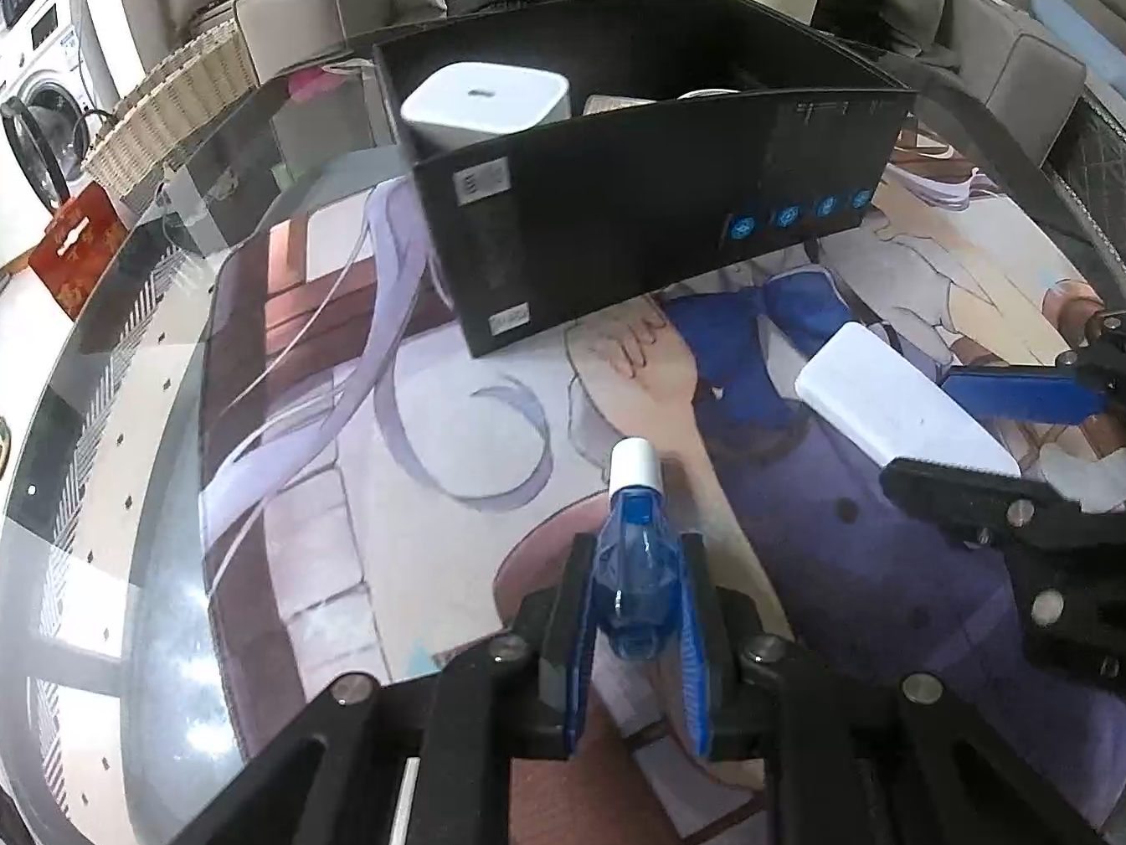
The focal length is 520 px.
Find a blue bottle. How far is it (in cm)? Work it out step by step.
Pixel: (640, 560)
Edge pixels: (597, 546), (681, 554)
Span in pixels = sqrt((681 - 597)^2 + (554 - 546)^2) = 84 px
True span: about 1.8 cm
Distance = focal length * true span / span in pixels = 520 * 1.8 / 84 = 11.1 cm
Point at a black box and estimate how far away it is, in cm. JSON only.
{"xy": [551, 224], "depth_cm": 12.5}
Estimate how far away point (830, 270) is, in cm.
19.0
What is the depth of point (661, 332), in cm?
16.8
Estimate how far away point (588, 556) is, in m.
0.105
